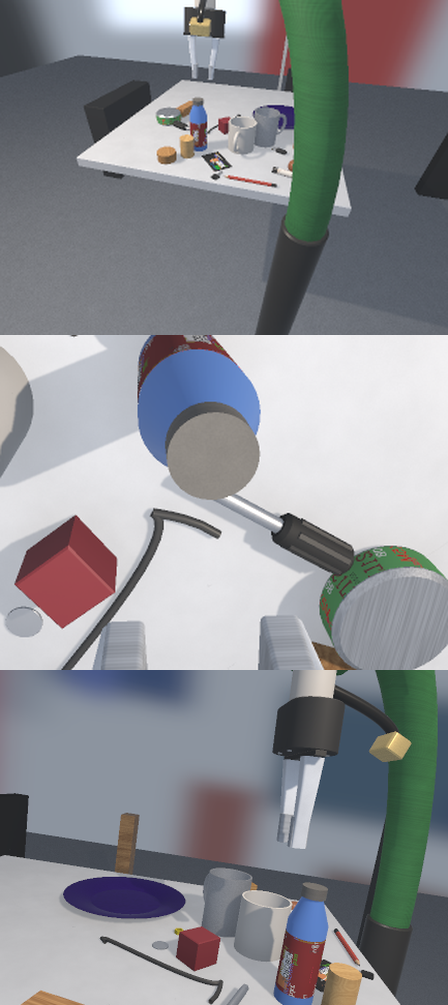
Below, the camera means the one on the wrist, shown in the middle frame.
Question: How far apart, point to point, are the bottle at (x=204, y=425) and the screwdriver at (x=297, y=535)? A rough figure will do.
Answer: 18 centimetres

Question: Given the bottle at (x=204, y=425) and the cube at (x=68, y=572), return the one closer to the camera.
Answer: the bottle

Question: Find the distance between the spot at (x=179, y=345) and the camera. A rough figure will do.
Answer: 23 centimetres

Question: Depth reading at the screwdriver at (x=297, y=535)? A rough figure will do.
Answer: 34 centimetres

Question: Let me check the distance from the cube at (x=68, y=572) to the spot at (x=295, y=436). A rough figure will do.
Answer: 16 centimetres

Question: Need depth of the spot at (x=295, y=436) from the camera. A rough figure will do.
Answer: 33 centimetres

